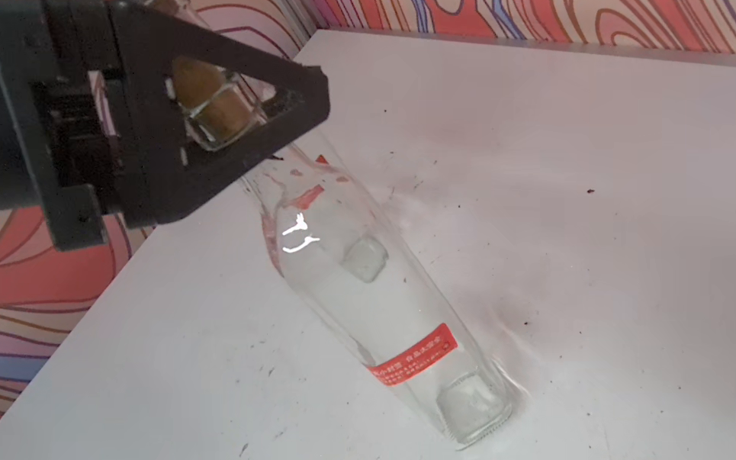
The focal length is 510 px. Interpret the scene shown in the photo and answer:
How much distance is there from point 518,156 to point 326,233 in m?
0.287

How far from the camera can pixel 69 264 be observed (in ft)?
2.305

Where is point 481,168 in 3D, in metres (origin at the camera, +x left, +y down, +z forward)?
(-0.115, -0.056, 0.497)

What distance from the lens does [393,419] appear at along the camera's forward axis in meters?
0.397

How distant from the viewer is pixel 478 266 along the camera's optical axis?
0.436 m

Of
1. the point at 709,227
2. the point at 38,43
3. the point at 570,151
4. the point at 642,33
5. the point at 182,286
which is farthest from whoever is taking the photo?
the point at 182,286

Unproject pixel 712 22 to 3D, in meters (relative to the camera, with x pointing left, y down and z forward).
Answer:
(-0.323, -0.181, 0.437)

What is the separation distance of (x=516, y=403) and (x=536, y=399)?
1.5 cm

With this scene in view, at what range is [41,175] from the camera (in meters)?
0.172

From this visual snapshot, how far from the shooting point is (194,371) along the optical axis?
535 mm

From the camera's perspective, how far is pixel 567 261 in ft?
1.293

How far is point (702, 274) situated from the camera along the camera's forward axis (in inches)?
13.09

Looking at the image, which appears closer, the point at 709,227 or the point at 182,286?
the point at 709,227

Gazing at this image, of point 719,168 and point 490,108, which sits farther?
point 490,108

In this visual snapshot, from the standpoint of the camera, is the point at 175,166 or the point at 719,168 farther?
the point at 719,168

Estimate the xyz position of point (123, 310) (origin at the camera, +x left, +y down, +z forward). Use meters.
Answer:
(0.268, 0.089, 0.649)

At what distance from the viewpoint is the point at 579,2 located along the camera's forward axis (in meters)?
0.518

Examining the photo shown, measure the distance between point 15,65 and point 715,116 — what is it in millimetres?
457

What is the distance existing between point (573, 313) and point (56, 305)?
619mm

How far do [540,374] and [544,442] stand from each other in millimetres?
46

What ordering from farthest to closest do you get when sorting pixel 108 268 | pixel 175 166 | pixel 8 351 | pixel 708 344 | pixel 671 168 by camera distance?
pixel 108 268 > pixel 8 351 > pixel 671 168 > pixel 708 344 > pixel 175 166

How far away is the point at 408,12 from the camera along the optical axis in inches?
27.46

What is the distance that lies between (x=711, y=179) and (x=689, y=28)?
173 mm
